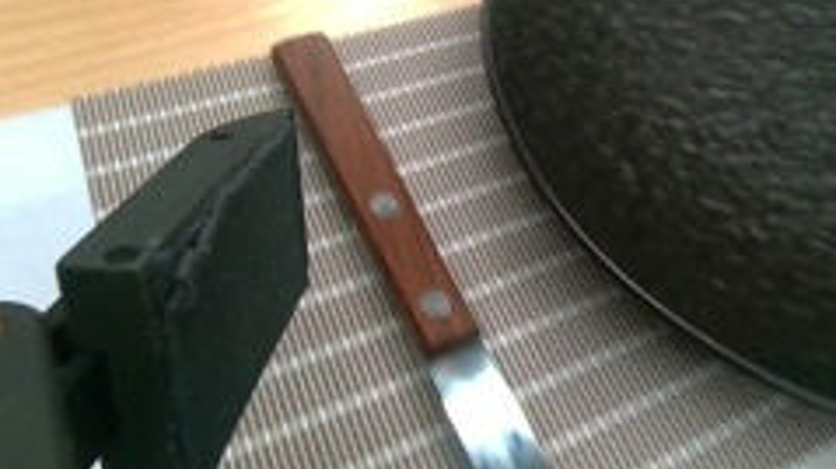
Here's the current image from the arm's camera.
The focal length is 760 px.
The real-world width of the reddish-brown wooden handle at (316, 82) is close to 1.4 centimeters.
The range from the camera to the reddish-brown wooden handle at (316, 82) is 19.7 centimeters.
